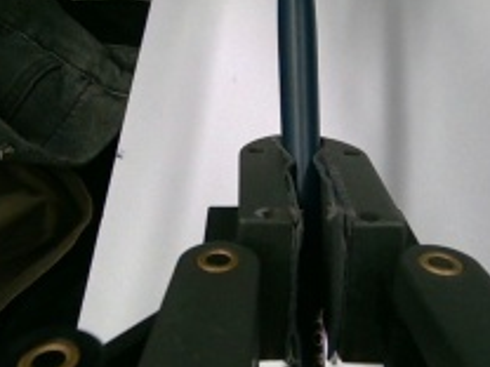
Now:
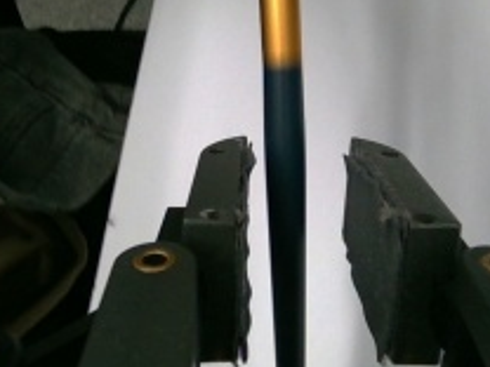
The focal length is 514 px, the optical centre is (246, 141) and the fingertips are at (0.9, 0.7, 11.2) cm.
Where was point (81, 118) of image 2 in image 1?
[88, 77]
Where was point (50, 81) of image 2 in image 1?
[58, 41]
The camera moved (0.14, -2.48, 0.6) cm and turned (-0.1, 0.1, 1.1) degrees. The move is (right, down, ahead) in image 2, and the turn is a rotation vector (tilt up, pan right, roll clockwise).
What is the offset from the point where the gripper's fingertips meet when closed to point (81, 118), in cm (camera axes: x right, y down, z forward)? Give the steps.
In image 1: (88, 77)
Lens distortion: small
Corrected for the turn = (88, 77) rotated by (0.1, -0.1, -1.1) degrees = (86, 79)
Parallax in y = 79 − 118 = -39 px
Pixels from centre = 79 − 141 = -62 px
Depth = (focal length × move down − pixels from centre × move ahead) / parallax = (514 × (-2.48) − (-62) × 0.6) / (-39) = (-1274.72 − (-37.2)) / (-39) = -1237.52 / (-39) = 31.7 cm
Right of the camera = (x − centre x) × depth / focal length = (81 − 246) × 31.7 / 514 = -10.2 cm
Down from the camera = (y − centre y) × depth / focal length = (118 − 141) × 31.7 / 514 = -1.4 cm
Offset = (right, down, depth) − fingertips = (-10.2, -1.4, 31.7) − (0.9, 0.7, 11.2) = (-11.1, -2.1, 20.5) cm
Between the fingers? no
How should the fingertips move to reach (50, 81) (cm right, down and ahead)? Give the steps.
In image 1: (58, 41)
Lens distortion: small
Corrected for the turn = (58, 41) rotated by (0.1, -0.1, -1.1) degrees = (55, 44)
Parallax in y = 44 − 81 = -37 px
Pixels from centre = 44 − 141 = -97 px
Depth = (focal length × move down − pixels from centre × move ahead) / parallax = (514 × (-2.48) − (-97) × 0.6) / (-37) = (-1274.72 − (-58.2)) / (-37) = -1216.52 / (-37) = 32.9 cm
Right of the camera = (x − centre x) × depth / focal length = (50 − 246) × 32.9 / 514 = -12.5 cm
Down from the camera = (y − centre y) × depth / focal length = (81 − 141) × 32.9 / 514 = -3.8 cm
Offset = (right, down, depth) − fingertips = (-12.5, -3.8, 32.9) − (0.9, 0.7, 11.2) = (-13.4, -4.5, 21.7) cm
Between the fingers? no
